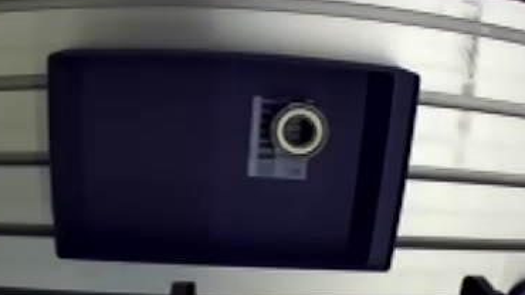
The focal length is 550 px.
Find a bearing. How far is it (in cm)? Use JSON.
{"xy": [300, 131], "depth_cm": 32.1}
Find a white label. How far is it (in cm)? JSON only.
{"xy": [261, 158], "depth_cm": 32.9}
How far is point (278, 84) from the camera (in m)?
0.312
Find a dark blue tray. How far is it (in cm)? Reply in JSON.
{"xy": [162, 158], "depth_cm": 32.9}
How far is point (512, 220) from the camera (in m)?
0.357
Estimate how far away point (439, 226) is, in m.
0.357
